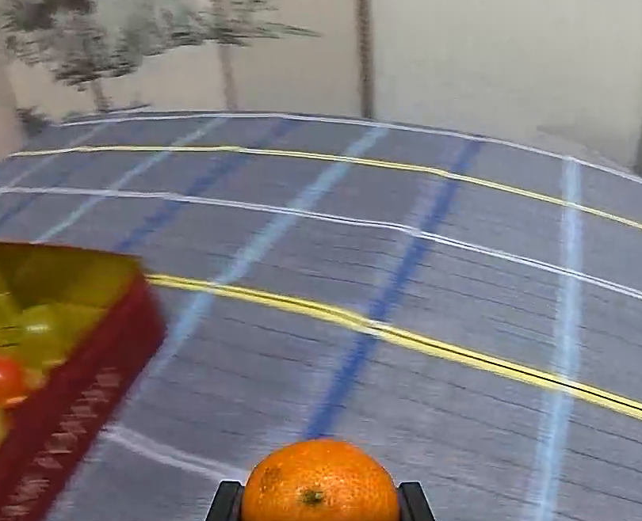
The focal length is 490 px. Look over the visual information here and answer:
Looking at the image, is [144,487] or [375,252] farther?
[375,252]

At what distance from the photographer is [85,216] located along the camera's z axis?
16.33 inches

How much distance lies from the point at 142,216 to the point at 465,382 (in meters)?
0.30

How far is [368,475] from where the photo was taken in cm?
9.8

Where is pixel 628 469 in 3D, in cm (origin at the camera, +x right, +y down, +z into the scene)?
(14.1, 8.6, 17.3)

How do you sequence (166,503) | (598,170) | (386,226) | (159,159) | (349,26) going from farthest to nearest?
(349,26) > (159,159) > (598,170) > (386,226) > (166,503)

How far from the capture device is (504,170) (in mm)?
429

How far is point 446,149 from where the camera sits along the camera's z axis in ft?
1.55

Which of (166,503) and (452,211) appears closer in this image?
(166,503)

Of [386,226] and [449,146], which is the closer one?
[386,226]

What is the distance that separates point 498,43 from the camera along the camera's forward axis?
716 millimetres

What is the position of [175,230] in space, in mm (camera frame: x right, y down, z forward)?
(-112, -27, 369)

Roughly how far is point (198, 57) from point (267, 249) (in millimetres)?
1050

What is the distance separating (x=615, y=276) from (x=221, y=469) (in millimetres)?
278

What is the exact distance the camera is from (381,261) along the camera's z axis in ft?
1.02

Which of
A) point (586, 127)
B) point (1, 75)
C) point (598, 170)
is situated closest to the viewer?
point (598, 170)

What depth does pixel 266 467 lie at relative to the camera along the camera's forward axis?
0.10m

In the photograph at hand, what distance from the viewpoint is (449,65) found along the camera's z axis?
2.546 feet

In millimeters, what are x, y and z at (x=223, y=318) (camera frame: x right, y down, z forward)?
(-55, 32, 274)

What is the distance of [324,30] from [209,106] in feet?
1.59

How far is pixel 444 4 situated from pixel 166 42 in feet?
2.60

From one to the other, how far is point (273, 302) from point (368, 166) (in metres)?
0.20

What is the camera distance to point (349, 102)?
912 mm
